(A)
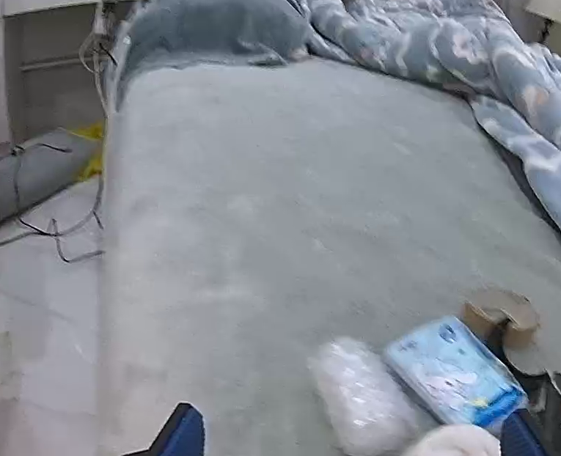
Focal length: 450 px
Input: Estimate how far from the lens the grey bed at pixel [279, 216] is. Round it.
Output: 0.38 meters
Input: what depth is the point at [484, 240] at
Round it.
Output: 0.38 meters
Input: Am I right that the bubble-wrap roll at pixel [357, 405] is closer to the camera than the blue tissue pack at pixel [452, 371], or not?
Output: Yes
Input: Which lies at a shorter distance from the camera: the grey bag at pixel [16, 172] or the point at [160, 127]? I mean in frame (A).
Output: The point at [160, 127]
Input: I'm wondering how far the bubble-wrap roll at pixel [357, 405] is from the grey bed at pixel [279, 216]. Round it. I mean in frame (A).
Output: 0.21 meters
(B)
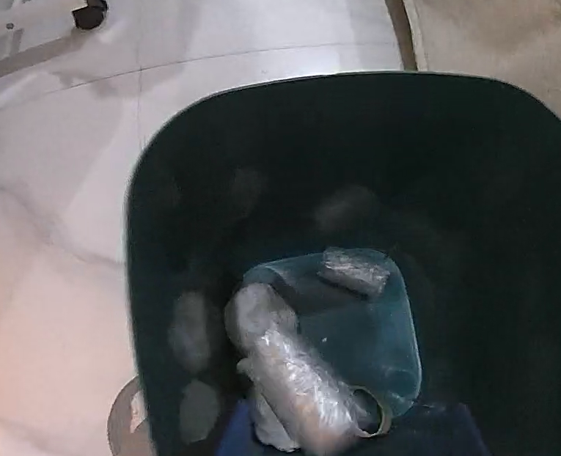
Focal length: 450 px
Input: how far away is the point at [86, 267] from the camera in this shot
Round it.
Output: 0.45 meters
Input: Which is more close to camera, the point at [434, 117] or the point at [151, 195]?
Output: The point at [151, 195]
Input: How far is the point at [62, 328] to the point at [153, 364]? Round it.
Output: 0.33 meters
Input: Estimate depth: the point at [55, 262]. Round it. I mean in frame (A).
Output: 0.98 meters
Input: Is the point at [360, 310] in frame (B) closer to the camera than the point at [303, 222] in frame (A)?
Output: No
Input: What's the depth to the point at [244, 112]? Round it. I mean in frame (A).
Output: 0.60 meters
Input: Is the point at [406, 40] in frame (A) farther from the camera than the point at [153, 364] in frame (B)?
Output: Yes
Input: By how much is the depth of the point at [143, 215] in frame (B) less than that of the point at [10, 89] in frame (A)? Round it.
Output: 1.15 meters
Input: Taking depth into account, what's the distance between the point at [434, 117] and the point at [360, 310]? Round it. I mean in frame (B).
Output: 0.25 meters
